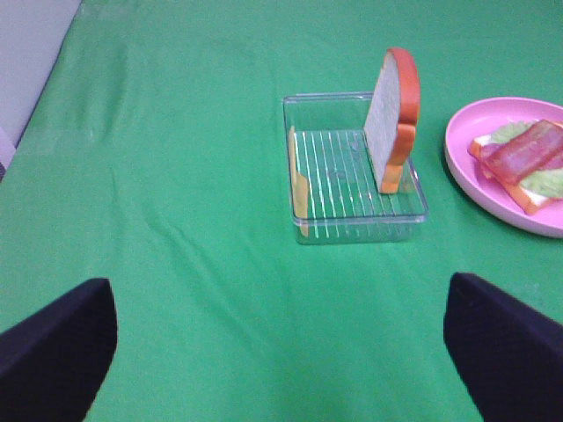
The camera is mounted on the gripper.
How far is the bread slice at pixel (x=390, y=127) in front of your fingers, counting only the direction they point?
336 mm
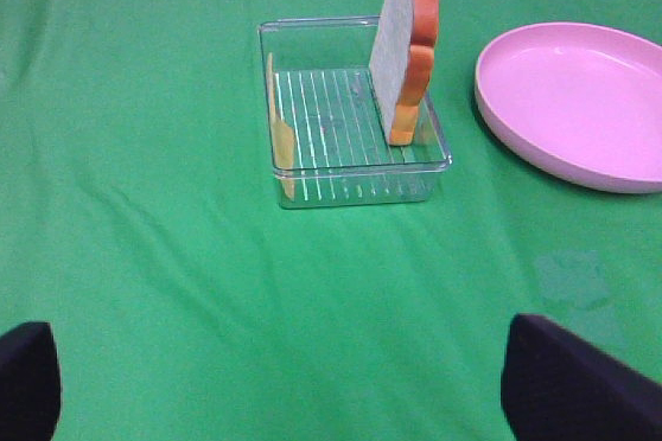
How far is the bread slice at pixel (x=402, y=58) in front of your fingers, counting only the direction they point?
358 mm
